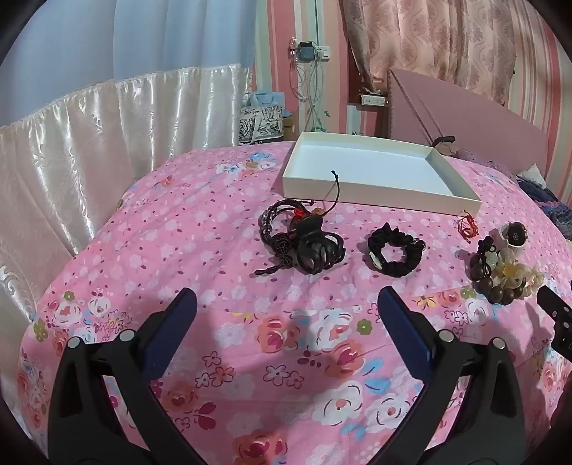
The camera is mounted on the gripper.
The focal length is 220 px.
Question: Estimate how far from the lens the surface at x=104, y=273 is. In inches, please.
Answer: 7.9 inches

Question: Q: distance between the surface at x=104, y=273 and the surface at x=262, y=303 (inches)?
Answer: 8.0 inches

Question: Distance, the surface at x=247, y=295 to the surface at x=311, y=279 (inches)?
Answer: 2.5 inches

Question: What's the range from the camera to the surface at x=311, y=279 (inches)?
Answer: 8.3 inches

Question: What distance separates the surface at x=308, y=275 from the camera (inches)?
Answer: 8.5 inches

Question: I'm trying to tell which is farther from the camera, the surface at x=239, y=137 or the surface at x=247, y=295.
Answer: The surface at x=239, y=137

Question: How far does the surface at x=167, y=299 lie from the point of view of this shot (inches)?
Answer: 7.4 inches

